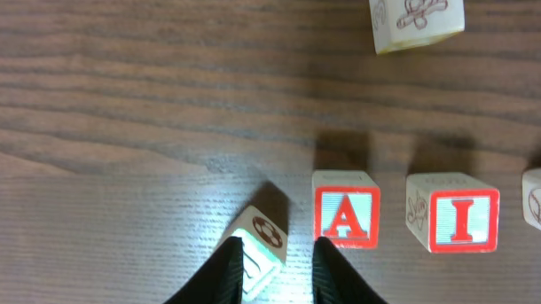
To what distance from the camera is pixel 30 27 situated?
16.3cm

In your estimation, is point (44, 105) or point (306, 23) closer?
point (306, 23)

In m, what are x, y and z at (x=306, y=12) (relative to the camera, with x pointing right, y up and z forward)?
(0.018, 0.072, 0.147)

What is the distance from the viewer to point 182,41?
0.156 m

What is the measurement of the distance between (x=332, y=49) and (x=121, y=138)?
129 millimetres

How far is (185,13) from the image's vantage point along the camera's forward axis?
6.02 inches

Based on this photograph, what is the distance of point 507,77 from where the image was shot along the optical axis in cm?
14.2

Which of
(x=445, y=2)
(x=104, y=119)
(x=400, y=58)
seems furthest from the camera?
(x=104, y=119)

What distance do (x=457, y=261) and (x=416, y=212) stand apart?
4.9cm

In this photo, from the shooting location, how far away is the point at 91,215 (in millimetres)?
179

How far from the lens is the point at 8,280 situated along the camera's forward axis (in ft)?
0.636

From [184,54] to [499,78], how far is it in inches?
6.48

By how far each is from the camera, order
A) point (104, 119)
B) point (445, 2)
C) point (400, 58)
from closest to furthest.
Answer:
1. point (445, 2)
2. point (400, 58)
3. point (104, 119)

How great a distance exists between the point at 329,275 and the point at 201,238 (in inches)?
4.80

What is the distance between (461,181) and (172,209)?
0.156 meters

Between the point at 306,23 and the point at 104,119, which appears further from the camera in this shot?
the point at 104,119

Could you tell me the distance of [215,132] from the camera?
16.2cm

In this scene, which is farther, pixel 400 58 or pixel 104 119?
pixel 104 119

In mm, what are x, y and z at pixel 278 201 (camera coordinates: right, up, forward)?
(5, -28, 165)

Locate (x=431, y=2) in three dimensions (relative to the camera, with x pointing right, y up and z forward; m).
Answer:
(0.065, 0.060, 0.113)

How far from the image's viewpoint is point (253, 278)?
142 millimetres

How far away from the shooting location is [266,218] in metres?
0.164

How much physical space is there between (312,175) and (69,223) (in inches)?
6.09
